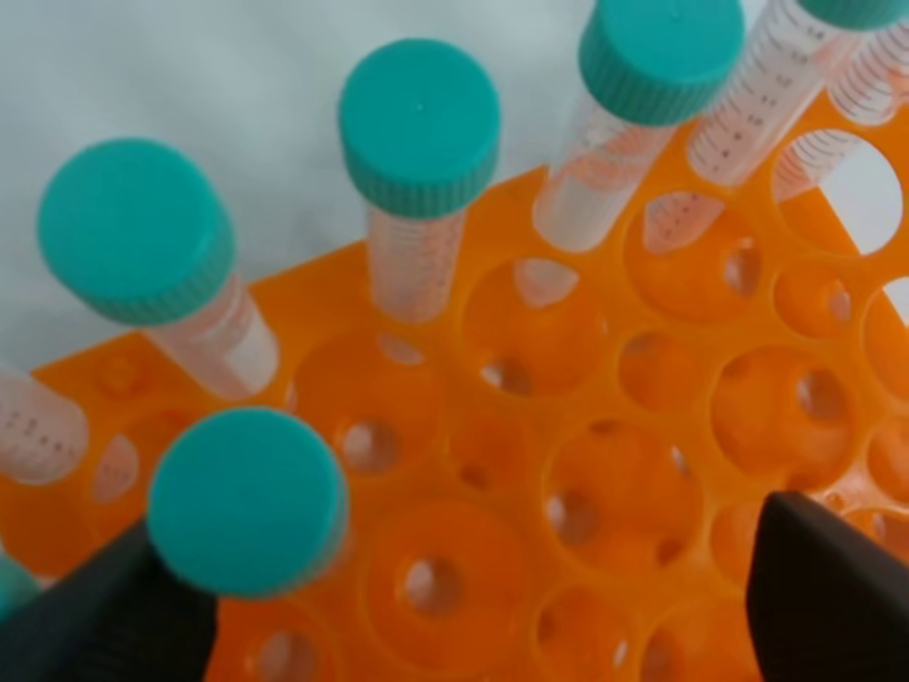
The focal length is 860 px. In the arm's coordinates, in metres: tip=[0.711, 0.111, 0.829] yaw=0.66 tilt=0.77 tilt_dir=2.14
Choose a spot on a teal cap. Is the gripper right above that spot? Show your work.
Teal cap: at (418, 110)
Going straight down, the gripper lands at: (448, 597)
Gap right in the image ≈ -0.013 m
Gap up in the image ≈ 0.040 m
Image right, in the arm's axes = (cos(yaw), sin(yaw)) = (cos(0.66), sin(0.66)) = (0.790, 0.613)
Image up, in the arm's axes = (-sin(yaw), cos(yaw)) = (-0.613, 0.790)
Move = gap right × image right + gap up × image up = -0.013 × (0.790, 0.613) + 0.040 × (-0.613, 0.790) = (-0.035, 0.024) m
Goal = tip + move = (0.711, 0.111) + (-0.035, 0.024) = (0.676, 0.135) m
Distance to move = √((-0.035)² + 0.024²) = 0.042 m
Lined up (within 0.02 m)? 0.042 ≥ 0.02, so no
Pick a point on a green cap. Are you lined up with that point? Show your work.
Green cap: at (658, 57)
Going straight down, the gripper lands at: (448, 597)
Gap right in the image ≈ 0.016 m
Gap up in the image ≈ 0.053 m
Image right, in the arm's axes = (cos(yaw), sin(yaw)) = (cos(0.66), sin(0.66)) = (0.790, 0.613)
Image up, in the arm's axes = (-sin(yaw), cos(yaw)) = (-0.613, 0.790)
Move = gap right × image right + gap up × image up = 0.016 × (0.790, 0.613) + 0.053 × (-0.613, 0.790) = (-0.020, 0.052) m
Goal = tip + move = (0.711, 0.111) + (-0.020, 0.052) = (0.691, 0.163) m
Distance to move = √((-0.020)² + 0.052²) = 0.056 m
Lined up (within 0.02 m)? 0.056 ≥ 0.02, so no
